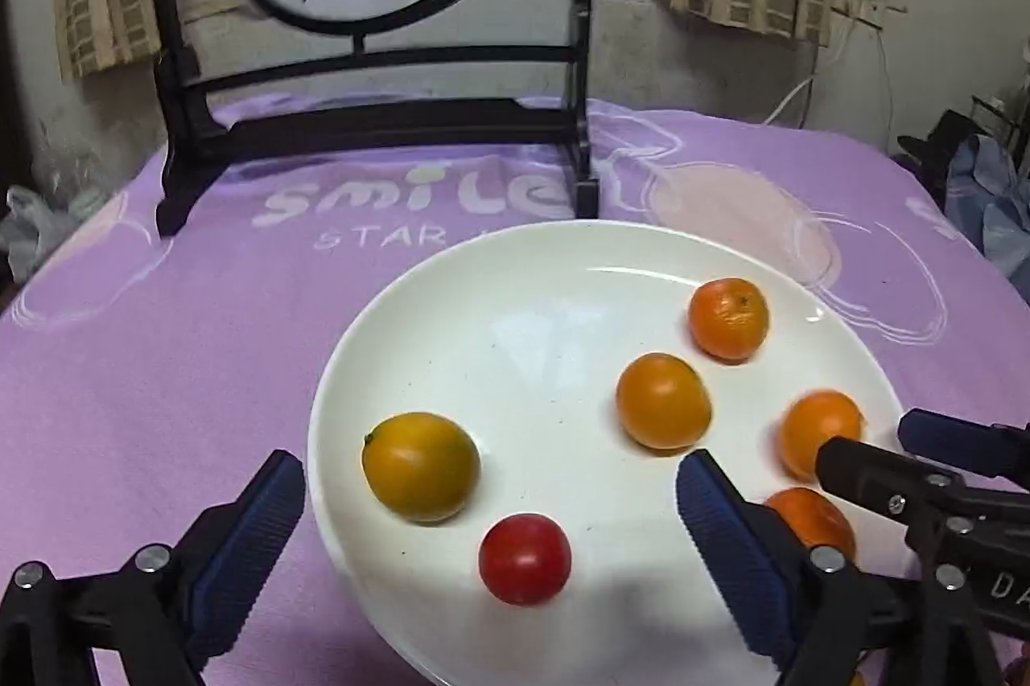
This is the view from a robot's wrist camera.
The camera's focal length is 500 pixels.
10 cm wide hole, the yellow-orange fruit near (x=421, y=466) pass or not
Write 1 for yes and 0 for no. 1
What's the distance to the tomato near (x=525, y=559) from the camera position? Somewhere near 13.6 cm.
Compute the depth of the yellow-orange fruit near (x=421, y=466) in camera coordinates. Estimated at 15.4 cm.
